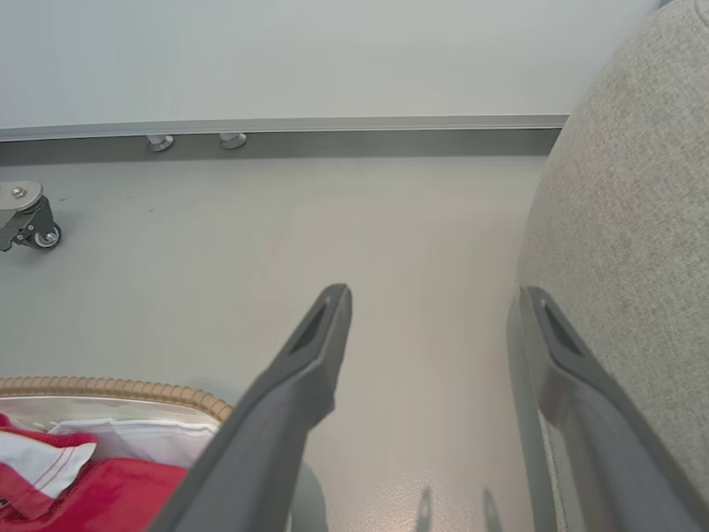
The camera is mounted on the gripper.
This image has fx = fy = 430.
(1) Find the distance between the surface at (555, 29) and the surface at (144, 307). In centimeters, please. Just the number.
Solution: 55.4
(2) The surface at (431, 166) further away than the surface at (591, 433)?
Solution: yes
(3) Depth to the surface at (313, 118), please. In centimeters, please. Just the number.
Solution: 56.0
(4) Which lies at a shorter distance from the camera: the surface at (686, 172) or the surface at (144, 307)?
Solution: surface at (686, 172)
